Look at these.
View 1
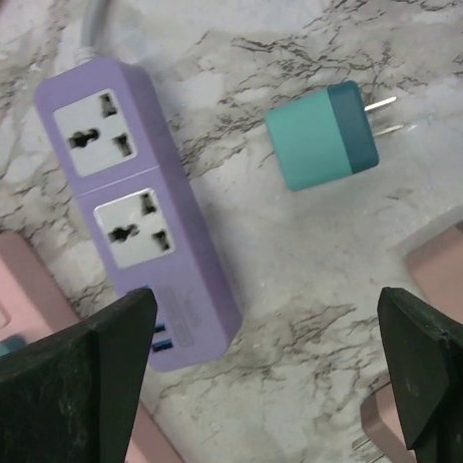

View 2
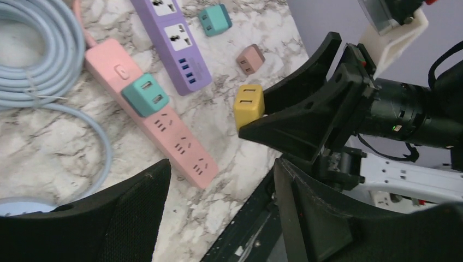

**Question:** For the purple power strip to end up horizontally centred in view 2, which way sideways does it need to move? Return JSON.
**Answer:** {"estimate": "right"}

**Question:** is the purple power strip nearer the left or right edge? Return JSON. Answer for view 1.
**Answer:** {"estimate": "left"}

